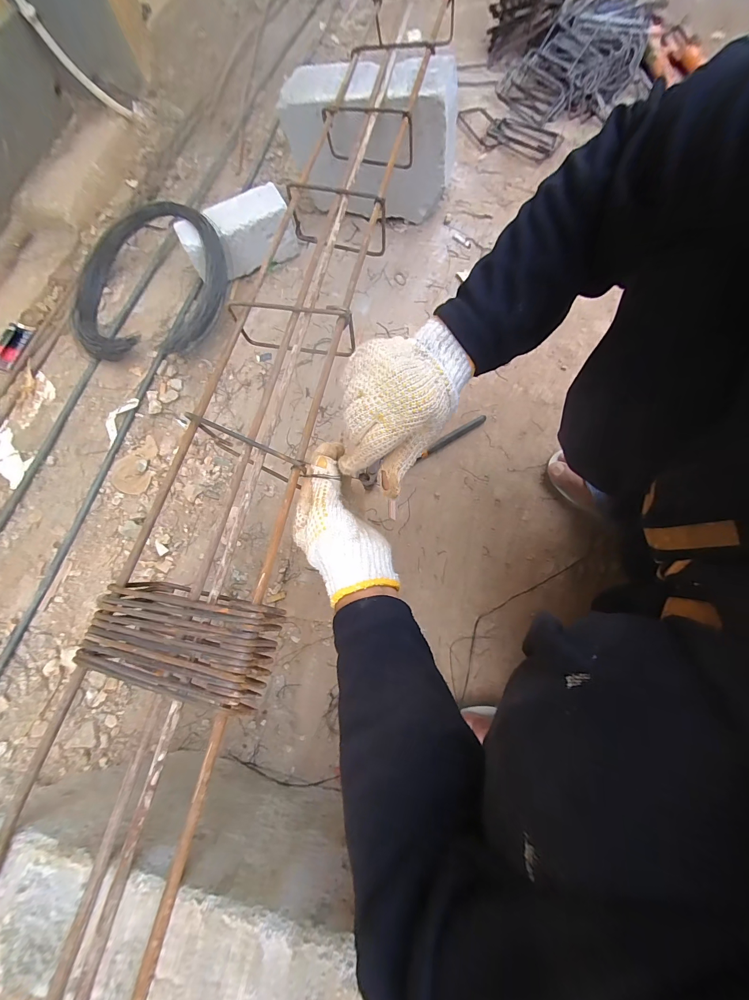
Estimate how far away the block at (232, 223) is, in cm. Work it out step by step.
Edge pixels: (183, 249), (286, 205)
Actual size: about 21.3 cm
Size in the image = sqrt((286 - 183)^2 + (249 - 205)^2) = 112 px
Focal length: about 350 px
Distance from the camera = focal length * actual size / size in the image = 350 * 21.3 / 112 = 66.6 cm
